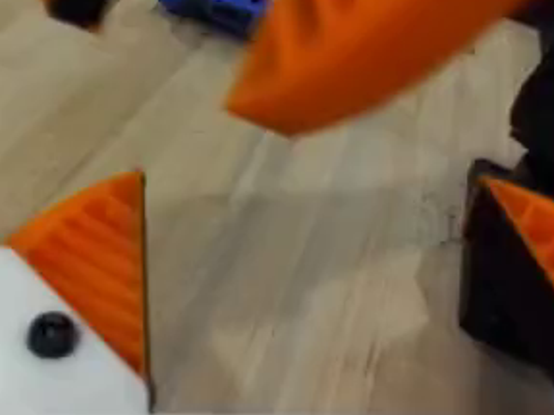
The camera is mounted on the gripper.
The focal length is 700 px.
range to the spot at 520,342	44cm
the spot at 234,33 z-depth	65cm
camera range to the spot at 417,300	45cm
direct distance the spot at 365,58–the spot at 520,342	36cm
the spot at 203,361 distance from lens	36cm
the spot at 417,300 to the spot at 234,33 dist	32cm
